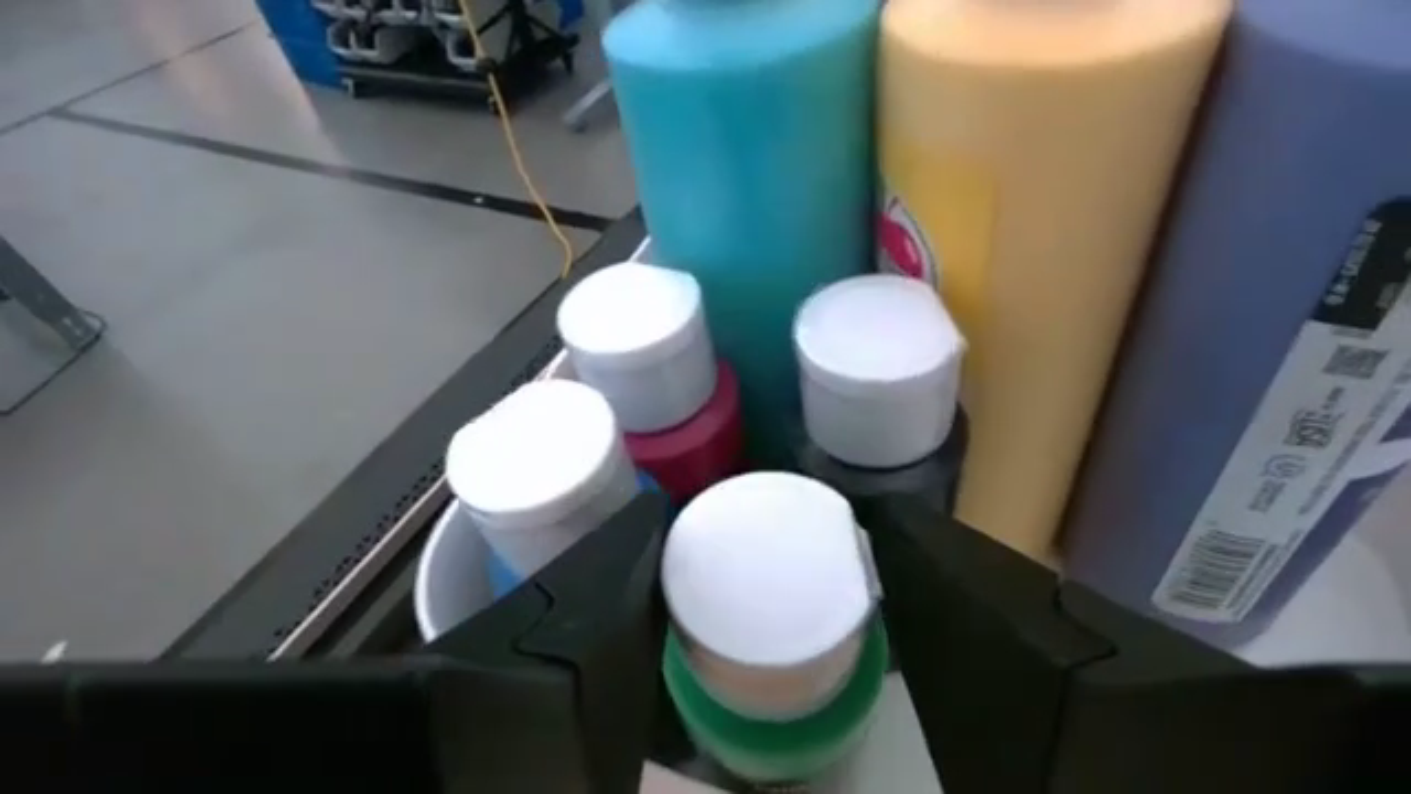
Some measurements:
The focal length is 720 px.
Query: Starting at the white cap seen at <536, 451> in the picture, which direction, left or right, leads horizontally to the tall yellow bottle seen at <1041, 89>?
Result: right
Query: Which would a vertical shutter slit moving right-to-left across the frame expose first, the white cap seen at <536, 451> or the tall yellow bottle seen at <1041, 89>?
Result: the tall yellow bottle
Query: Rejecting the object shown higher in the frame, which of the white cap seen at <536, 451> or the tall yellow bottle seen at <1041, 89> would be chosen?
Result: the white cap
